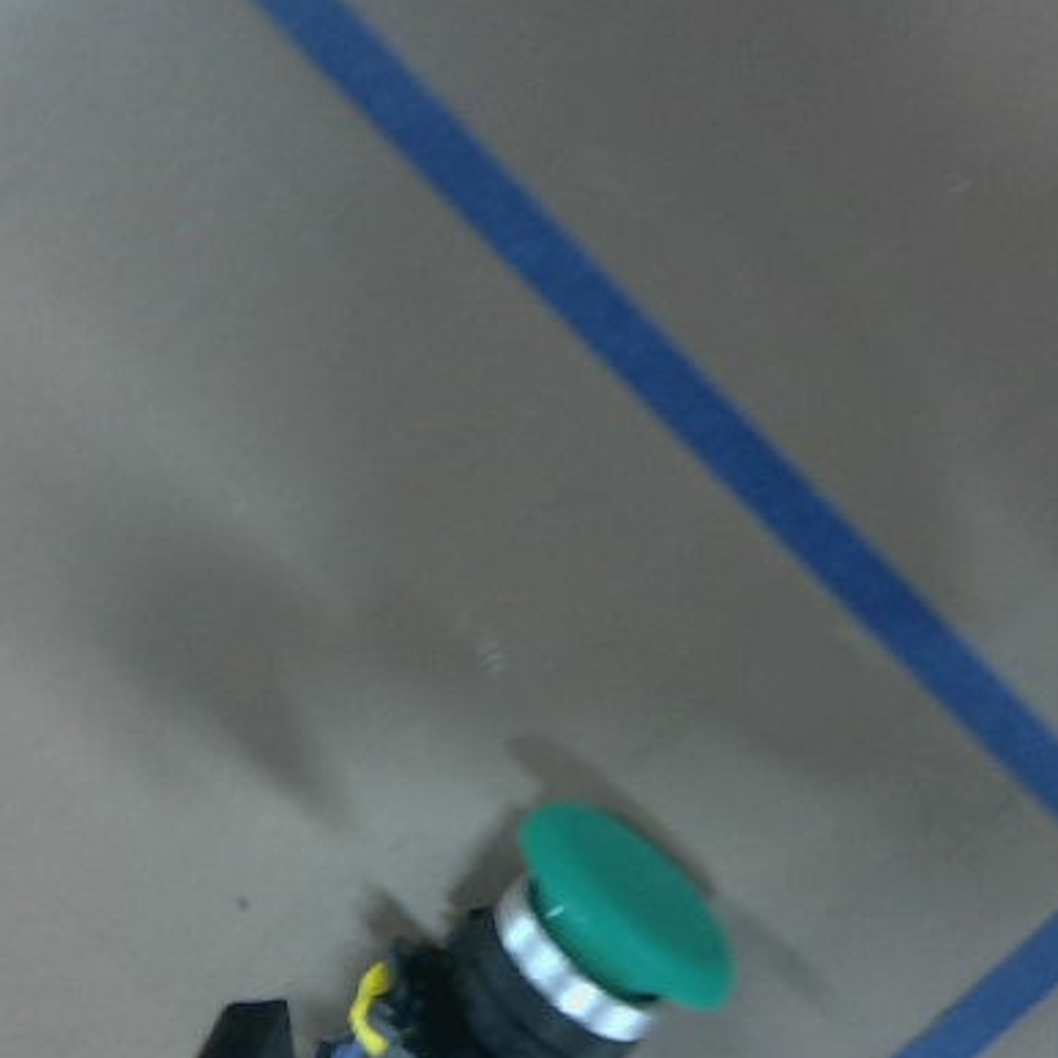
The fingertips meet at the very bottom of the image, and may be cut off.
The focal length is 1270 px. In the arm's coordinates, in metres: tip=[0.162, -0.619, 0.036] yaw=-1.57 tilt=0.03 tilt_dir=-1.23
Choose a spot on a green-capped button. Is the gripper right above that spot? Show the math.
Green-capped button: at (613, 903)
Spot straight below the gripper: (654, 951)
Offset right in the image: about -0.006 m
Offset up in the image: about 0.007 m
Image right, in the arm's axes = (cos(yaw), sin(yaw)) = (cos(-1.57), sin(-1.57)) = (0.001, -1.000)
Image up, in the arm's axes = (-sin(yaw), cos(yaw)) = (1.000, 0.001)
Move = offset right * image right + offset up * image up = -0.006 * (0.001, -1.000) + 0.007 * (1.000, 0.001) = (0.007, 0.006) m
Goal = tip + move = (0.162, -0.619) + (0.007, 0.006) = (0.169, -0.613) m
Distance to move = sqrt(0.007^2 + 0.006^2) = 0.009 m
Lined up (within 0.02 m)? 0.009 < 0.02, so yes
